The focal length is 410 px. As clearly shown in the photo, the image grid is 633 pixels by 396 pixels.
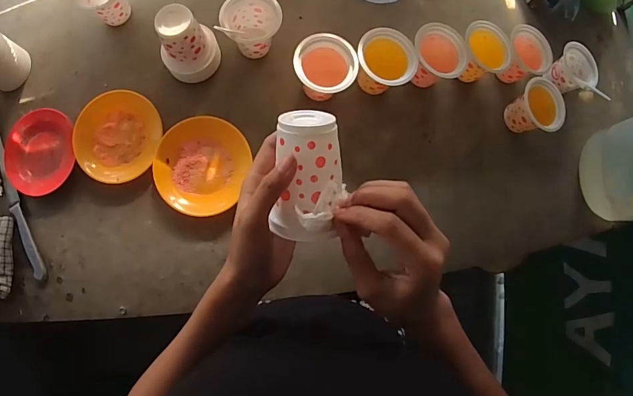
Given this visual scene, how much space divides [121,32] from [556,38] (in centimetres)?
70.6

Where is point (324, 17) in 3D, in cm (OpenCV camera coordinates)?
(1.9, -25.0, 54.1)

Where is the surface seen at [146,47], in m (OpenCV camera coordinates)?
(-0.228, -0.212, 0.511)

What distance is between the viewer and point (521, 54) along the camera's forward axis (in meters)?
0.53

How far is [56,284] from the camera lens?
473mm

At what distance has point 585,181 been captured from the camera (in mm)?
555

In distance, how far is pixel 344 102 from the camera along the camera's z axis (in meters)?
0.53

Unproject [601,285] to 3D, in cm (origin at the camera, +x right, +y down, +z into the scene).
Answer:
(79.7, 22.8, 91.5)

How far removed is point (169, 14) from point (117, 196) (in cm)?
24.4

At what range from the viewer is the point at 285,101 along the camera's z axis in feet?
1.73

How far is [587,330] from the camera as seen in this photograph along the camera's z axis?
3.169ft

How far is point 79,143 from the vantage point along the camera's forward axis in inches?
18.59

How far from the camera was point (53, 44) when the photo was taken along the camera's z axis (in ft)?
1.63

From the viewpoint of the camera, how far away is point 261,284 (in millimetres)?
337

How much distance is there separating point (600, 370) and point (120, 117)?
3.898 feet
